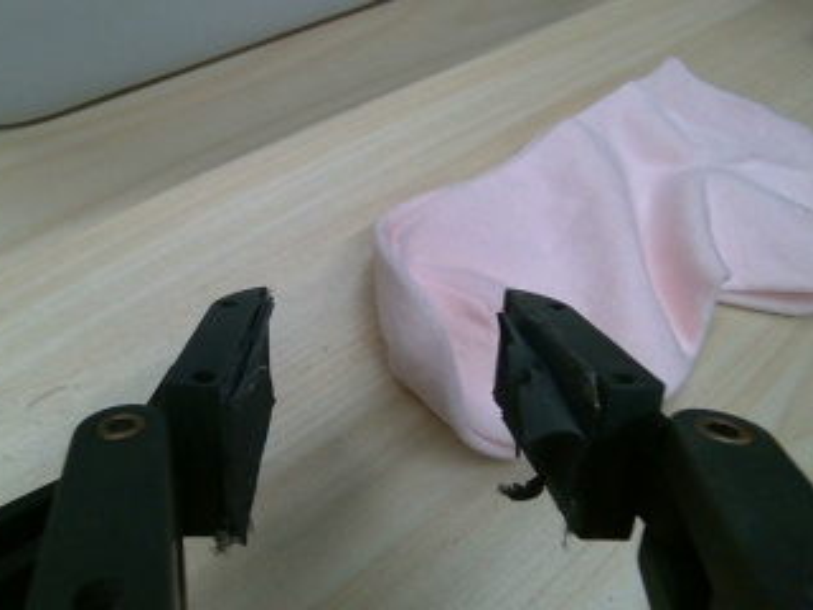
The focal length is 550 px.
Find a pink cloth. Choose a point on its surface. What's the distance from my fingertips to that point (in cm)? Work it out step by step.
Where the fingertips would meet: at (384, 341), depth ≈ 11.4 cm
Pink cloth: at (654, 214), depth ≈ 17.7 cm
Ahead = object depth − fingertip depth = 17.7 − 11.4 = 6.3 cm
Right of the fingertips ≈ 9.2 cm
Down from the fingertips ≈ -3.7 cm
Distance = √(ahead² + right² + down²) = √(6.3² + 9.2² + (-3.7)²) = 11.7 cm
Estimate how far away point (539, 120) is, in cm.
19.8
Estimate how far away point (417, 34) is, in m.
0.213
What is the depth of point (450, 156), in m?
0.184
